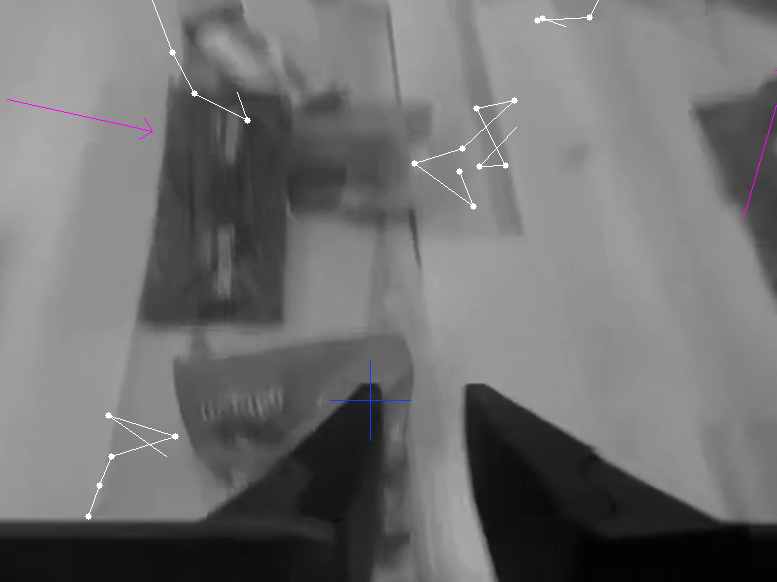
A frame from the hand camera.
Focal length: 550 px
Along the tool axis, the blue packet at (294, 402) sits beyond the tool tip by 32 mm.
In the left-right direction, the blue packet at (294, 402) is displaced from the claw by 31 mm to the left.
